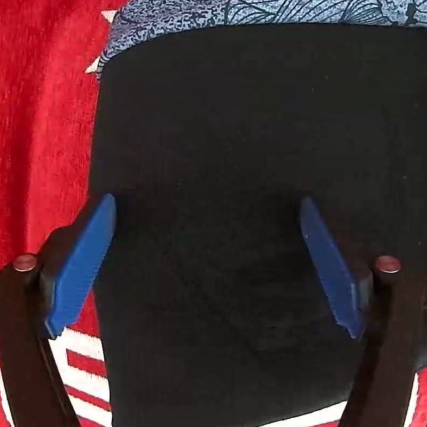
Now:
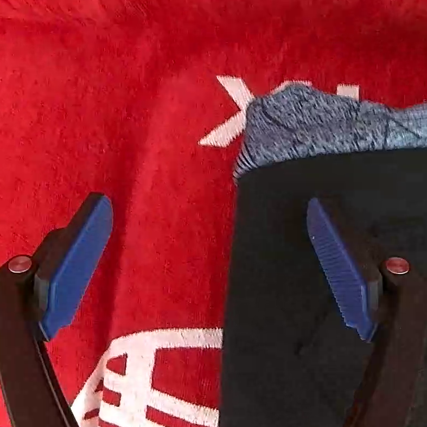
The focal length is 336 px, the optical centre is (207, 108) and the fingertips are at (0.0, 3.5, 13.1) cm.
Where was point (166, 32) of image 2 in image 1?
out of view
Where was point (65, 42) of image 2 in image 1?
out of view
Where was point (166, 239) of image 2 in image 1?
[61, 167]
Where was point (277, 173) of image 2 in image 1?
[129, 65]
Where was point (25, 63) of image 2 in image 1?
out of view
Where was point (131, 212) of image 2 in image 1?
[32, 149]
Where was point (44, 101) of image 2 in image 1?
out of view
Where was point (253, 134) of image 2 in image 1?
[110, 36]
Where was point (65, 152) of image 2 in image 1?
out of view
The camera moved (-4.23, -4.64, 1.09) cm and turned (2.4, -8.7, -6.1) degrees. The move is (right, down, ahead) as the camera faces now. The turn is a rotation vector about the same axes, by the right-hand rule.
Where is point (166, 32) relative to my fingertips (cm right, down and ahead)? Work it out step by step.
Match in image 1: out of view, so can't triangulate
Depth ≈ 23.1 cm
Right of the camera ≈ -2.9 cm
Down from the camera ≈ -5.4 cm
From the fingertips = (right, down, depth) - fingertips = (-2.9, -5.4, 23.1) - (0.0, 3.5, 13.1) = (-2.9, -8.9, 10.0) cm
Would closing now pinch that exact spot? no
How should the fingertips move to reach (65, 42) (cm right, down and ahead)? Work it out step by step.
Match in image 1: out of view, so can't triangulate
Depth ≈ 24.6 cm
Right of the camera ≈ -11.2 cm
Down from the camera ≈ -5.3 cm
From the fingertips = (right, down, depth) - fingertips = (-11.2, -5.3, 24.6) - (0.0, 3.5, 13.1) = (-11.2, -8.8, 11.5) cm
Would closing now pinch that exact spot? no
